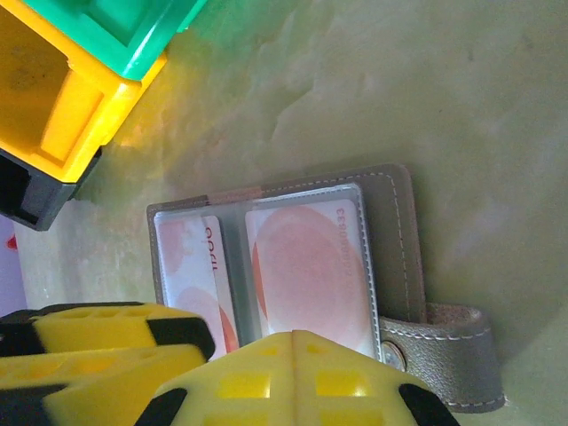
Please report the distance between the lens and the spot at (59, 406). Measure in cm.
Its depth is about 7.2 cm.
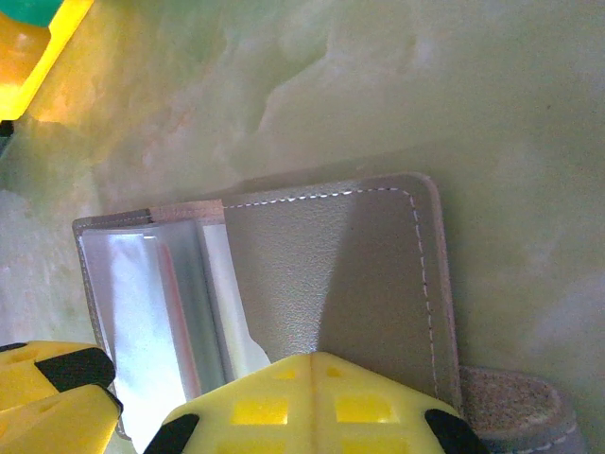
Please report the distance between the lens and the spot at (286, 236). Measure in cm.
Its depth is about 9.1 cm.
